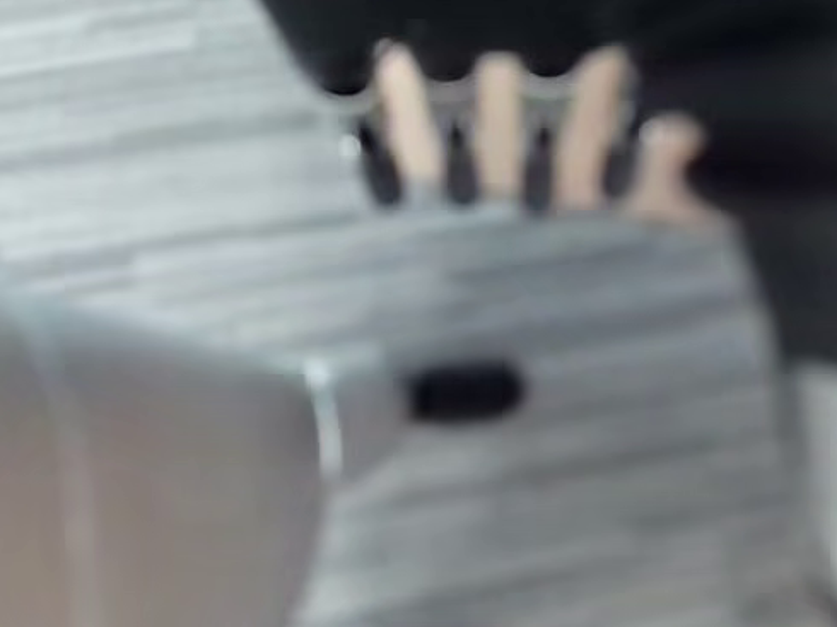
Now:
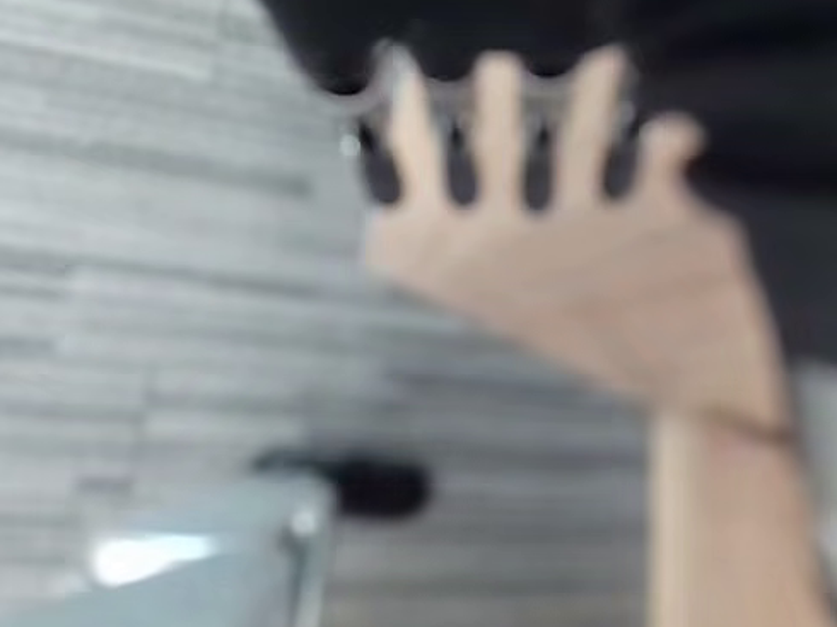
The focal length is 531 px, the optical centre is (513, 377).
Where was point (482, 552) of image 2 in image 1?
[590, 432]
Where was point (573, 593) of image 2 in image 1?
[701, 454]
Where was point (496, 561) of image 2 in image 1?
[607, 438]
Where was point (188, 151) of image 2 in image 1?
[195, 117]
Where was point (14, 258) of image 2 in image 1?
[77, 261]
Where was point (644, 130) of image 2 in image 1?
on the gripper
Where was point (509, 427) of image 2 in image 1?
[583, 300]
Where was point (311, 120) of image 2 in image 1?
hidden
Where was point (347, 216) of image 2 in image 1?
hidden
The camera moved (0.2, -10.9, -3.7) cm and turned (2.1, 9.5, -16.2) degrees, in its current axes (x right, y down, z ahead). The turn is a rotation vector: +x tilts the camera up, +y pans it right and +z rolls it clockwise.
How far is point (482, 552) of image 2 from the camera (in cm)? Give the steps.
In image 1: (590, 432)
Lens distortion: small
Without the rotation = (590, 432) rotated by (-2.1, -9.5, 16.2) degrees = (482, 458)
Disparity in y = 458 - 552 = -94 px
Pixels from centre = 458 - 377 = 81 px
Depth = (focal length * move down - pixels from centre * move ahead) / disparity = (531 * (-10.9) - 81 * (-3.7)) / (-94) = (-5787.9 - (-299.7)) / (-94) = -5488.2 / (-94) = 58.4 cm
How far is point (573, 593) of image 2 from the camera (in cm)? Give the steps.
In image 1: (701, 454)
Lens distortion: small
Without the rotation = (701, 454) rotated by (-2.1, -9.5, 16.2) degrees = (579, 506)
Disparity in y = 506 - 593 = -87 px
Pixels from centre = 506 - 377 = 129 px
Depth = (focal length * move down - pixels from centre * move ahead) / disparity = (531 * (-10.9) - 129 * (-3.7)) / (-87) = (-5787.9 - (-477.3)) / (-87) = -5310.6 / (-87) = 61.0 cm
